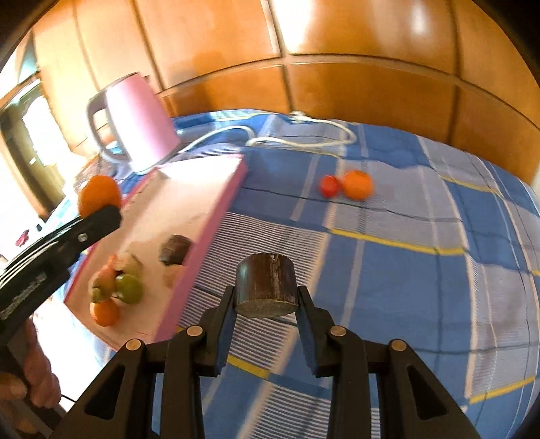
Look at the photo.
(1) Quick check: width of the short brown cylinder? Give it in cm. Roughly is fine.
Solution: 3 centimetres
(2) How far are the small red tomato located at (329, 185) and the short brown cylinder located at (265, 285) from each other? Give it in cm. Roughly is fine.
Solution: 18 centimetres
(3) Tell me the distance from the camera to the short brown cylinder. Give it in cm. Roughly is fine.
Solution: 10 centimetres
